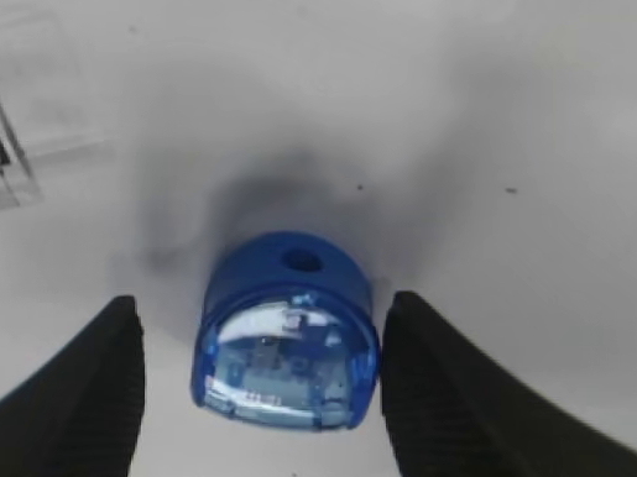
the sharpener at pixel column 287, row 335 camera range (inches): 5
